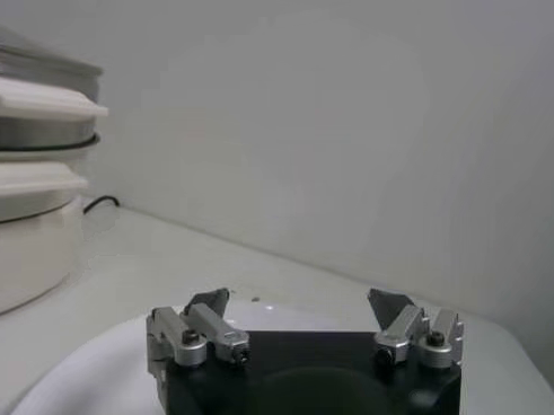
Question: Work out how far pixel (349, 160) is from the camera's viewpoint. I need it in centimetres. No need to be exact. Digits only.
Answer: 53

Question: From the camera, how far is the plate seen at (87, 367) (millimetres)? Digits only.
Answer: 261

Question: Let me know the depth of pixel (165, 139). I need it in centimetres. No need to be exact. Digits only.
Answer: 61

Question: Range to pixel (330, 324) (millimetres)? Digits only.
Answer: 411

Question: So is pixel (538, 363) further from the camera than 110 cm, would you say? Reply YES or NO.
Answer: NO

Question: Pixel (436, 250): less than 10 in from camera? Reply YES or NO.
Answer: NO

